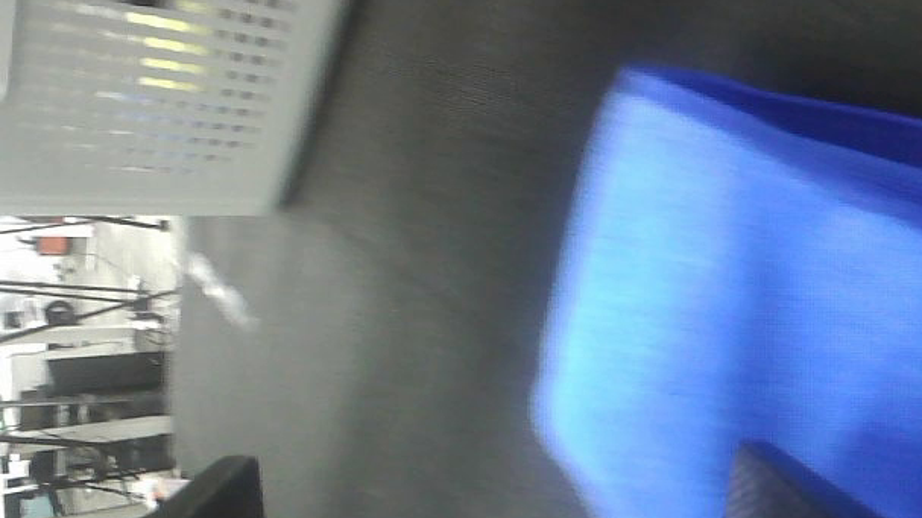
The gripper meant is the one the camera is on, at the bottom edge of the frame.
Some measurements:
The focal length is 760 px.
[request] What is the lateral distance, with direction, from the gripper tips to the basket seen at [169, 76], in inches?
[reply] Left by 5.3 in.
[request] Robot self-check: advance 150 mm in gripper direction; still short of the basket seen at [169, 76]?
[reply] Yes.
